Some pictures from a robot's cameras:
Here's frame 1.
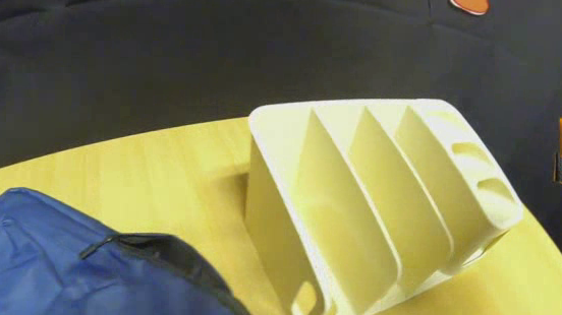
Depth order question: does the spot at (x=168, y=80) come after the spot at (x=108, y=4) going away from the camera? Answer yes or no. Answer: Yes
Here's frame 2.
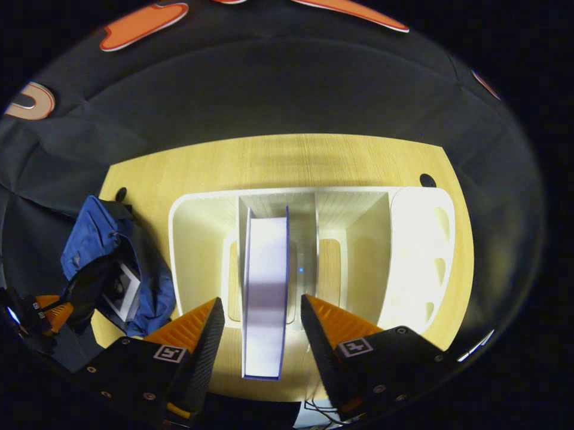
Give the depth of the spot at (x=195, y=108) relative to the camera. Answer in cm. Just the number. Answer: 27.3
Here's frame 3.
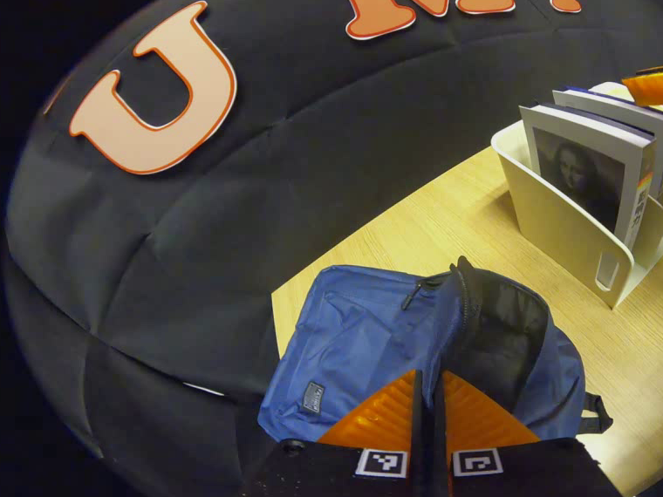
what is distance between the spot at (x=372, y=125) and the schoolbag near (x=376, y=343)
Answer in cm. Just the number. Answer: 41.8
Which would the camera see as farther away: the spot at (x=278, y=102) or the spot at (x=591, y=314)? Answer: spot at (x=278, y=102)
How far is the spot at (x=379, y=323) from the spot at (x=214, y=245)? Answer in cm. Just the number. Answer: 40.4
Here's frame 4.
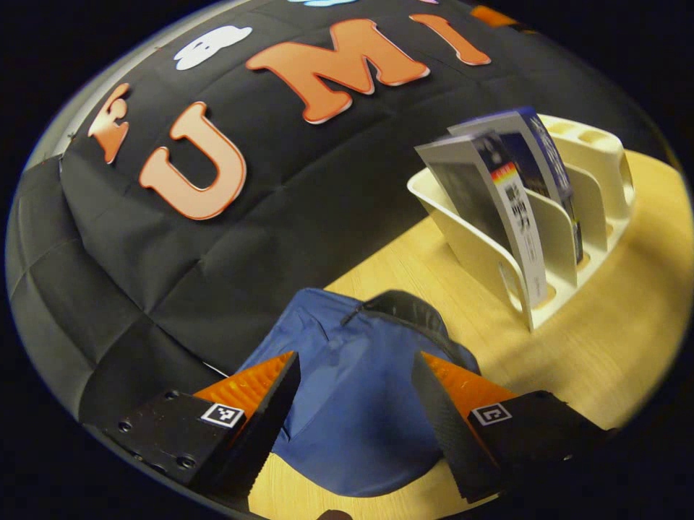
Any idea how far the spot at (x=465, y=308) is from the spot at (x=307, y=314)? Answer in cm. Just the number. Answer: 28.2
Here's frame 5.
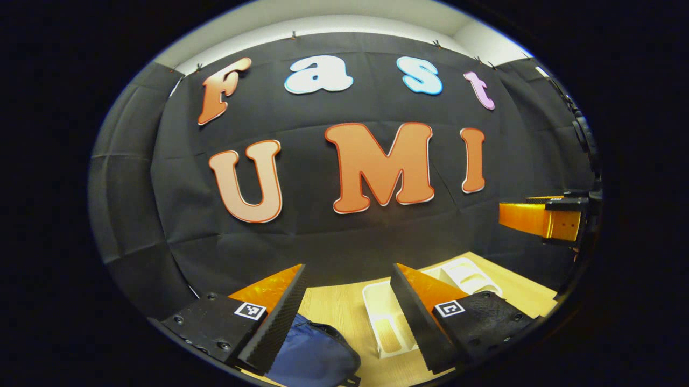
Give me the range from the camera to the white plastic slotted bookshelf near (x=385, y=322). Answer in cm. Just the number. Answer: 39.4
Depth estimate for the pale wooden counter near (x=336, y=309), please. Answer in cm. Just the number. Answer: 51.9
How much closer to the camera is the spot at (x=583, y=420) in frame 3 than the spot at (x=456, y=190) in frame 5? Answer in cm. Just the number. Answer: 40.5
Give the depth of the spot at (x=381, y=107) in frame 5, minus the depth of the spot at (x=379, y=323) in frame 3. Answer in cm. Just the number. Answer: 15.0
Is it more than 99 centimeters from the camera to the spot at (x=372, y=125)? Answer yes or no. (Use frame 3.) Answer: No
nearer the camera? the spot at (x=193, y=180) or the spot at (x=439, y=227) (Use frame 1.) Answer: spot at (x=439, y=227)
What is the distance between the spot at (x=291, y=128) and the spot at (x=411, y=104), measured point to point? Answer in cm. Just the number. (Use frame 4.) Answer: 30.9
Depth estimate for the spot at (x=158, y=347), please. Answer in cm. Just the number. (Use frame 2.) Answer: 5.4
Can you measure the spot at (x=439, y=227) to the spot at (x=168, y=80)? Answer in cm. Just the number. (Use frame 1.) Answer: 48.2
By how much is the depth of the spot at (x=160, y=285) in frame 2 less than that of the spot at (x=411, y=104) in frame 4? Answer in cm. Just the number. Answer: 11.5
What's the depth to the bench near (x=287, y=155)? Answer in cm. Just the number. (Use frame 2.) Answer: 41.7
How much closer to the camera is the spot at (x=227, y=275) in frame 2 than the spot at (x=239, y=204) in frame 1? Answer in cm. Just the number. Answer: 13.9
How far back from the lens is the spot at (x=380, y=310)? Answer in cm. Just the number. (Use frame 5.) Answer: 42.1
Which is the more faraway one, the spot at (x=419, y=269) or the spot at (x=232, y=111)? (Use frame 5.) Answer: spot at (x=419, y=269)
